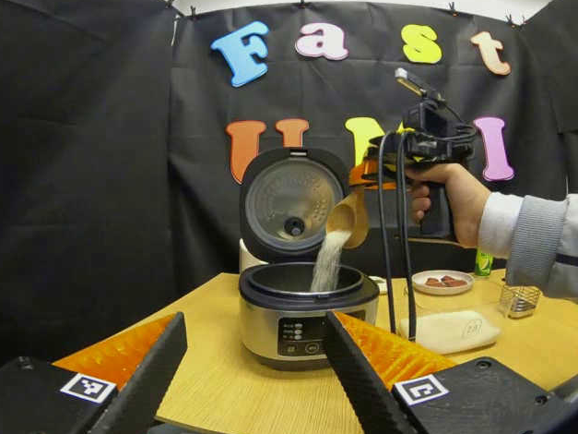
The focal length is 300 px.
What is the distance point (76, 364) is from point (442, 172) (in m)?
0.415

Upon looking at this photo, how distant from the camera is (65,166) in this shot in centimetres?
66.0

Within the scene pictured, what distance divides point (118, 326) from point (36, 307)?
322 mm

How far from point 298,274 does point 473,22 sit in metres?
1.458

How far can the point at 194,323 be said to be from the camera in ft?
1.860

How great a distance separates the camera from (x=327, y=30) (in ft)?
3.307

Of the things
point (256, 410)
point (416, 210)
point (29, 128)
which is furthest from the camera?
point (29, 128)

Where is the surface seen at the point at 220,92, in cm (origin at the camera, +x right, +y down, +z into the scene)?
(-27.1, -56.7, 106.7)

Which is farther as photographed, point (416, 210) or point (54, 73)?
point (54, 73)

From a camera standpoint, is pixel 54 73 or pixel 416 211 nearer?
pixel 416 211

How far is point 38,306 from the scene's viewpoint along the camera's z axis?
565 millimetres

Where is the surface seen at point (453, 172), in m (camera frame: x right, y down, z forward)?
(0.219, -0.061, 0.342)

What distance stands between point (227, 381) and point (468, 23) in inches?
65.42

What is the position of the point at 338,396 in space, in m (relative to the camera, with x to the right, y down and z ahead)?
(0.072, 0.276, 0.323)

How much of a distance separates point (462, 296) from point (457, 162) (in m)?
0.517

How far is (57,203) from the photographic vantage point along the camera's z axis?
0.645m

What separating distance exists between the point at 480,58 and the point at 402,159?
3.703 ft

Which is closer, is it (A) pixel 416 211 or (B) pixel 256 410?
(B) pixel 256 410

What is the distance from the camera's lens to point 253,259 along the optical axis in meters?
0.749

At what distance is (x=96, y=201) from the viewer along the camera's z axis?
77.2 cm

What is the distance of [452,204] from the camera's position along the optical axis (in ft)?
1.140

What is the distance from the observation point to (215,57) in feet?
3.488

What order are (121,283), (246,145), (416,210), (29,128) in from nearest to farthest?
(416,210) → (29,128) → (121,283) → (246,145)
